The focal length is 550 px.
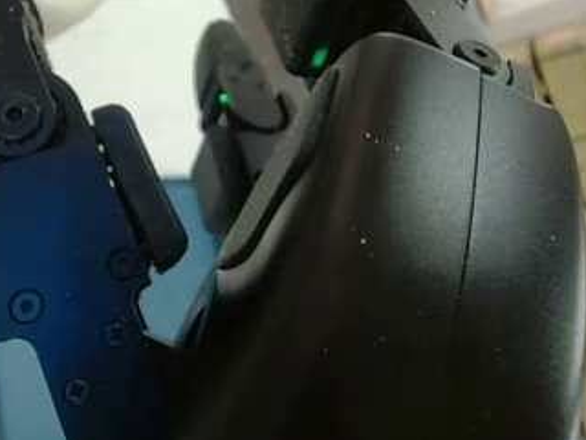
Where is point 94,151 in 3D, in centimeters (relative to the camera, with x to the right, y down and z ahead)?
(-2.7, -0.9, 7.1)

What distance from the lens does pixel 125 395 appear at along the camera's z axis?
0.066 metres

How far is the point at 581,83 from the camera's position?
8.773 ft

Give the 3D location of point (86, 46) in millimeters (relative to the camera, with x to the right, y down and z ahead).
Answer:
(-156, -132, 393)

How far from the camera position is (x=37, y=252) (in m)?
0.067

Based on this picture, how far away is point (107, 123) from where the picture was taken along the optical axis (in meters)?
0.075

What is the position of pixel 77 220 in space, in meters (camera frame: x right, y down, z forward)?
(-0.028, 0.000, 0.068)

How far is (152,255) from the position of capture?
7.3 centimetres

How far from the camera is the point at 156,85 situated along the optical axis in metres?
0.461

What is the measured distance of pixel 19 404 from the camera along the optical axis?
0.286m

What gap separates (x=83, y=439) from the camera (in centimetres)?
6.5

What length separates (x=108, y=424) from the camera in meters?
0.065
